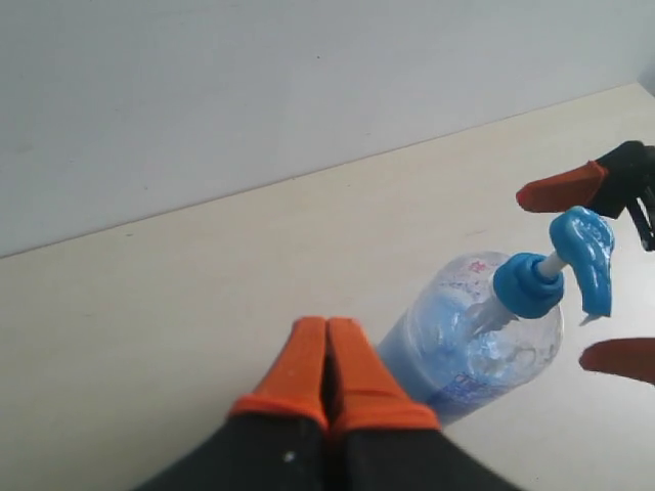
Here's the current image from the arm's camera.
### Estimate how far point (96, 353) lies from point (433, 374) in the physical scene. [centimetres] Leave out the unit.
27.0

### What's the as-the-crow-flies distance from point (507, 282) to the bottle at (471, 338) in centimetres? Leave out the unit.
4.4

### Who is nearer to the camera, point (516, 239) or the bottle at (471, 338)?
bottle at (471, 338)

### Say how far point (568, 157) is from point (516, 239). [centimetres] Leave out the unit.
18.8

